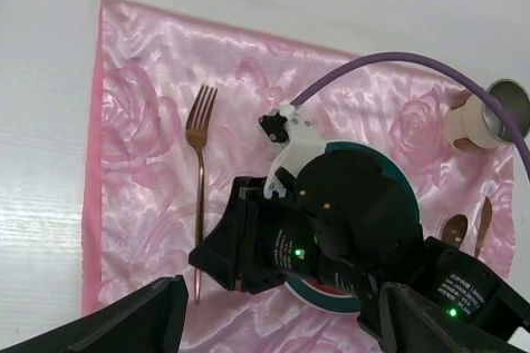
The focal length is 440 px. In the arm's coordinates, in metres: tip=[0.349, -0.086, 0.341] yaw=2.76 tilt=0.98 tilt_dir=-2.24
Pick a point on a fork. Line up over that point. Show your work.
Fork: at (201, 172)
Spot straight below the gripper: (169, 269)
Offset right in the image ≈ 0.029 m
Offset up in the image ≈ 0.101 m
Image right, in the arm's axes = (cos(yaw), sin(yaw)) = (cos(2.76), sin(2.76)) = (-0.928, 0.372)
Image up, in the arm's axes = (-sin(yaw), cos(yaw)) = (-0.372, -0.928)
Move = offset right × image right + offset up × image up = 0.029 × (-0.928, 0.372) + 0.101 × (-0.372, -0.928) = (-0.064, -0.083) m
New position = tip + move = (0.349, -0.086) + (-0.064, -0.083) = (0.285, -0.169) m
Distance to move = √((-0.064)² + (-0.083)²) = 0.105 m
Already lined up (within 0.02 m)? 0.105 ≥ 0.02, so no
